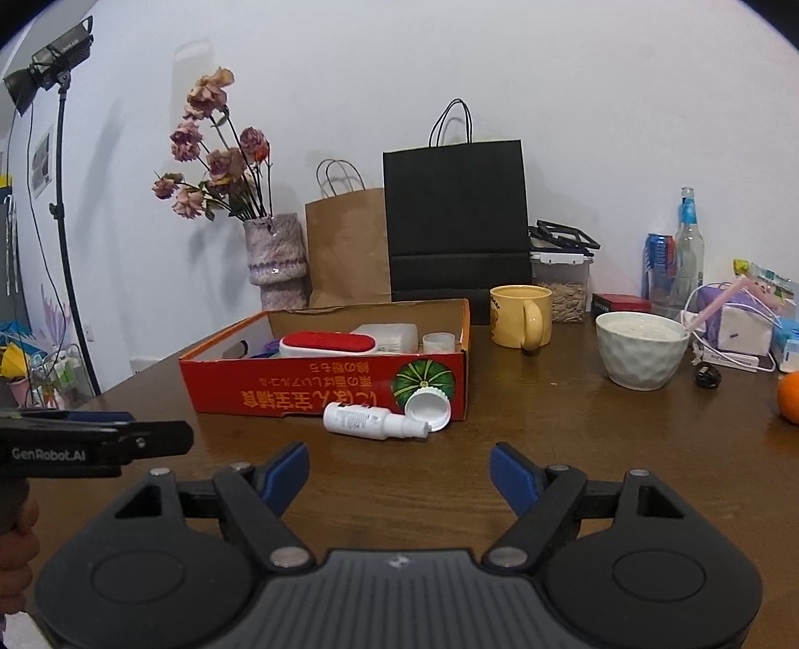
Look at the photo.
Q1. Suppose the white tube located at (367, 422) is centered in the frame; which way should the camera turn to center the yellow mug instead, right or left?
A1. Right

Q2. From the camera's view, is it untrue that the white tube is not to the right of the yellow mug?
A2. No

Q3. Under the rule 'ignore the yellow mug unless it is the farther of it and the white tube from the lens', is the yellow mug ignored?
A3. No

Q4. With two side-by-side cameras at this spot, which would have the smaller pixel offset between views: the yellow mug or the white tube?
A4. The yellow mug

